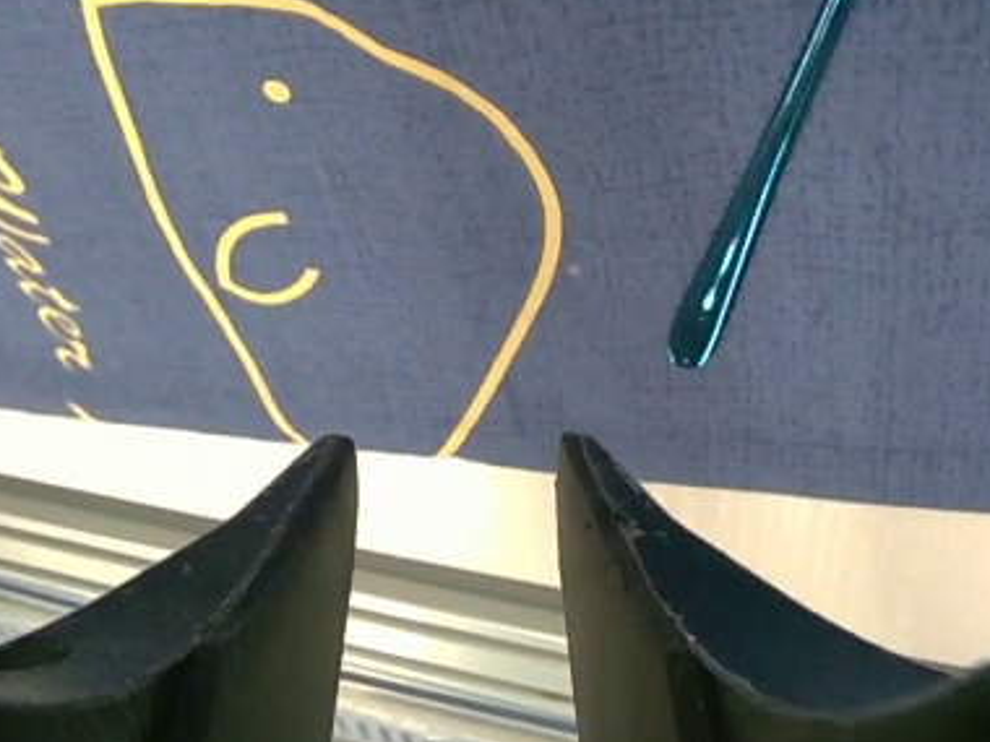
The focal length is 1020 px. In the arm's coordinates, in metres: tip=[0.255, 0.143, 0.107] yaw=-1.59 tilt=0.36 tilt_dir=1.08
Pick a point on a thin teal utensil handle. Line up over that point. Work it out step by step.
Thin teal utensil handle: pixel (819, 66)
Going straight down, the gripper lands at: (596, 140)
Offset right in the image: about 0.041 m
Offset up in the image: about 0.025 m
Image right, in the arm's axes = (cos(yaw), sin(yaw)) = (cos(-1.59), sin(-1.59)) = (-0.019, -1.000)
Image up, in the arm's axes = (-sin(yaw), cos(yaw)) = (1.000, -0.019)
Move = offset right * image right + offset up * image up = 0.041 * (-0.019, -1.000) + 0.025 * (1.000, -0.019) = (0.024, -0.041) m
New position = tip + move = (0.255, 0.143) + (0.024, -0.041) = (0.279, 0.102) m
Distance to move = sqrt(0.024^2 + (-0.041)^2) = 0.048 m
Lined up before moving (within 0.02 m)? 0.048 >= 0.02, so no
